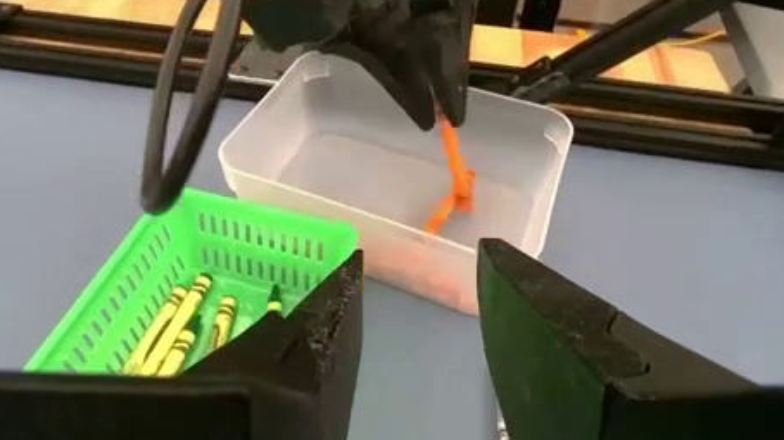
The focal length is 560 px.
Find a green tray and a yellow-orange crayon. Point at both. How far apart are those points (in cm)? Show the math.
Green tray: at (259, 247), depth ≈ 31.2 cm
Yellow-orange crayon: at (225, 314), depth ≈ 30.3 cm
Difference in the image plane ≈ 3.9 cm
Depth difference = 31.2 - 30.3 = 0.9 cm
Total distance = sqrt(difference in the image plane^2 + depth difference^2) = sqrt(3.9^2 + 0.9^2) = 4.0 cm
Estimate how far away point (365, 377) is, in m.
0.289
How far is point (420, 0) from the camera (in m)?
0.263
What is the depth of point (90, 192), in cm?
38.1
